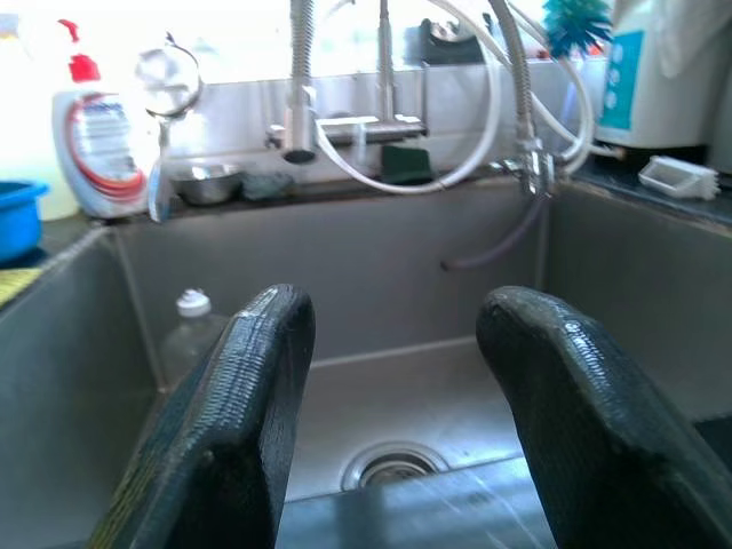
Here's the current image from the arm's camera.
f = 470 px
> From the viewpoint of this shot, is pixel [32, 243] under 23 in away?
Yes
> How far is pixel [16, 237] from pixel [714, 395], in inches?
Roughly 22.6 in
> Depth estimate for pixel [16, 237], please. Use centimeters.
Roughly 36.6 cm
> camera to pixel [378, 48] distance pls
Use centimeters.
Roughly 50.2 cm
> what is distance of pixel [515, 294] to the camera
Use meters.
Roughly 0.090 m
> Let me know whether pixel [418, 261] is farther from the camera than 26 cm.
Yes
